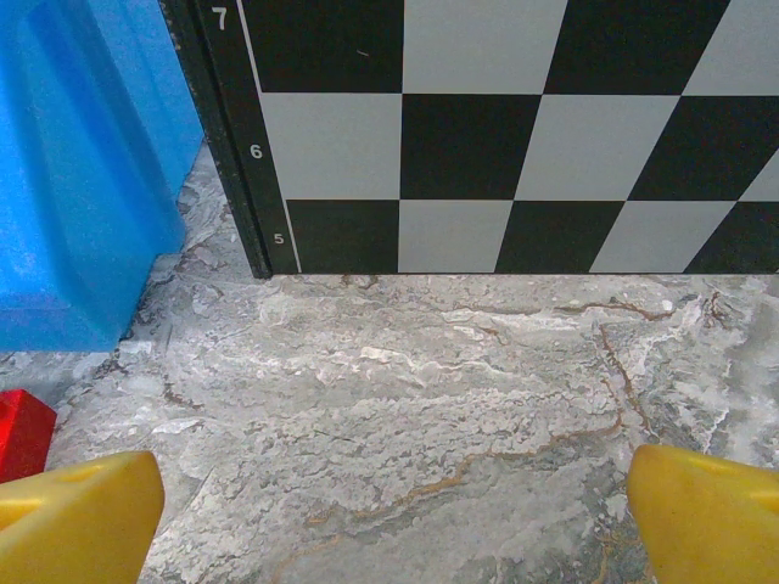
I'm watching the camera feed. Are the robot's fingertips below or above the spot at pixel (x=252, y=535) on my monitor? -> Above.
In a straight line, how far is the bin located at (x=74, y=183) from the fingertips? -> 11.8 cm.
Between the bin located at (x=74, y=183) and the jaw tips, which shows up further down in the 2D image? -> The jaw tips.
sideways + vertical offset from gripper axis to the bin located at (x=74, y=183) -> 9.0 cm to the left, then 4.3 cm up.
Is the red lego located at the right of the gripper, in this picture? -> No.
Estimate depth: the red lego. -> 14.2 cm.
